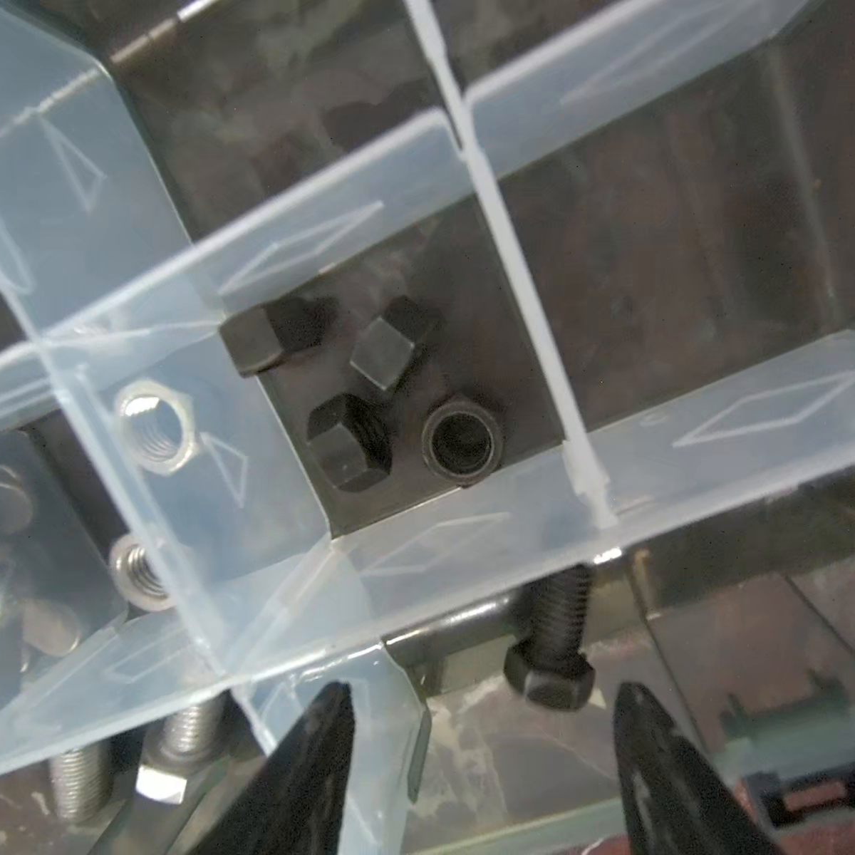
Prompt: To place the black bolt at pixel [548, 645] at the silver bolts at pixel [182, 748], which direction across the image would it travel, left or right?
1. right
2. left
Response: 2. left

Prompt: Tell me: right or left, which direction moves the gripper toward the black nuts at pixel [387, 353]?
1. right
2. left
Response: 2. left

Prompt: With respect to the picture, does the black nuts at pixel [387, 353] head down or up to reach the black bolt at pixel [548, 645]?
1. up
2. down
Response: 2. down

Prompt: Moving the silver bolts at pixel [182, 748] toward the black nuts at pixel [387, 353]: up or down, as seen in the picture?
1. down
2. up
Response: 2. up

